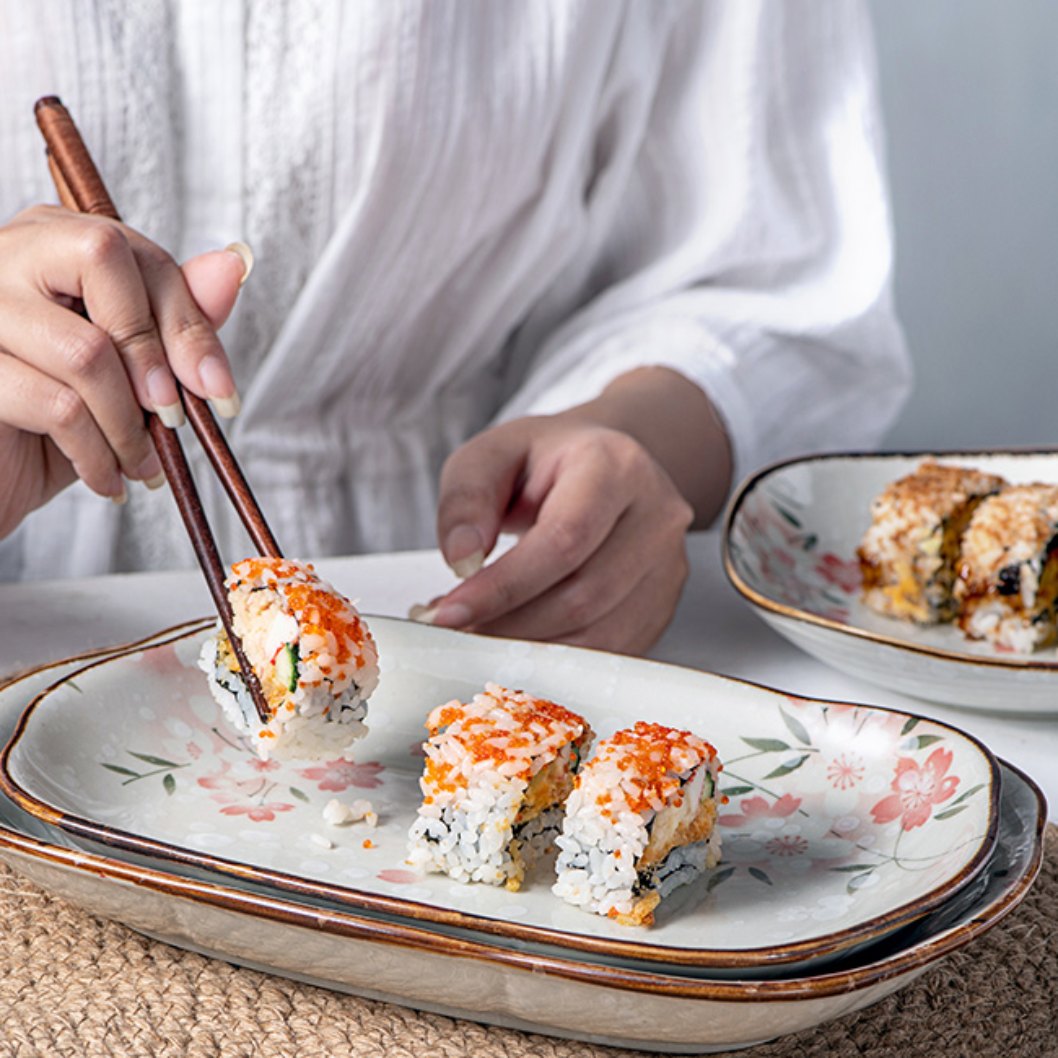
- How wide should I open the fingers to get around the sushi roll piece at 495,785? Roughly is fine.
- 4 cm
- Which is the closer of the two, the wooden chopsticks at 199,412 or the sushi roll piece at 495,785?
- the sushi roll piece
